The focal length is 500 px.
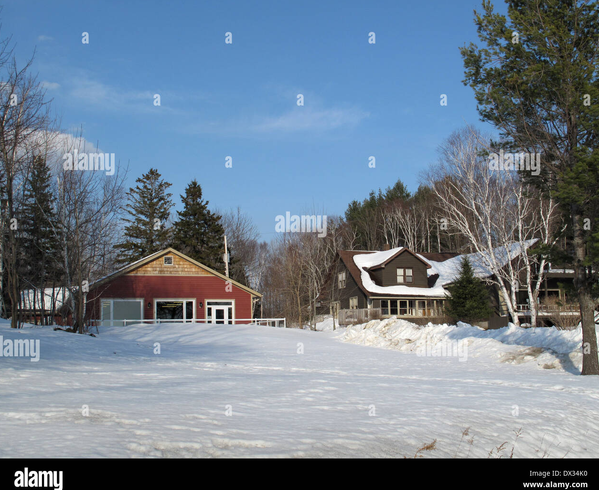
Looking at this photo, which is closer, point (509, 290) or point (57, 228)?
point (57, 228)

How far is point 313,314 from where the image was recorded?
46.5 meters

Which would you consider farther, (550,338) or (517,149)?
(550,338)

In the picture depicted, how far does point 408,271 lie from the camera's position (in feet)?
148

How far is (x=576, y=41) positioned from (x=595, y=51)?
0.62 meters

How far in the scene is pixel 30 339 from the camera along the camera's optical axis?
1406 cm

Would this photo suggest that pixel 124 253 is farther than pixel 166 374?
Yes

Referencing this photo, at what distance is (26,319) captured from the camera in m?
29.2

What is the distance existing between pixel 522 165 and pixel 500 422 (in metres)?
9.63

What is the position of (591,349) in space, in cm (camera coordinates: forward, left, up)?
(1383, -805, -289)

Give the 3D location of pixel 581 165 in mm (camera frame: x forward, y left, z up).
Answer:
(13267, -7443, 2089)

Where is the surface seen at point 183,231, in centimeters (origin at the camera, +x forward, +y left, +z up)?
(5217, 1201, 141)

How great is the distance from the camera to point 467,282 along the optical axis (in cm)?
2959

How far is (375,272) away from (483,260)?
13600 mm

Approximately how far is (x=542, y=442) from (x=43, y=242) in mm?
22167

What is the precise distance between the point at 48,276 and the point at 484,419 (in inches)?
977

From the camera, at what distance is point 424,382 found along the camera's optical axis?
41.7 feet

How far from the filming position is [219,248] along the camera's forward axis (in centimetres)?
5343

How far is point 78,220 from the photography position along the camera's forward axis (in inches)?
761

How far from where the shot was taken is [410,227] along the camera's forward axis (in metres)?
60.4

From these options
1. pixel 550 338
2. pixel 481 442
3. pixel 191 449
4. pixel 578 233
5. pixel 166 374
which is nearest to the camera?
pixel 191 449

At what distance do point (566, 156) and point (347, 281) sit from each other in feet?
110

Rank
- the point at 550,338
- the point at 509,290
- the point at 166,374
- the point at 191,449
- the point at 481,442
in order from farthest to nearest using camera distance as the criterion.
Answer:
the point at 509,290 → the point at 550,338 → the point at 166,374 → the point at 481,442 → the point at 191,449
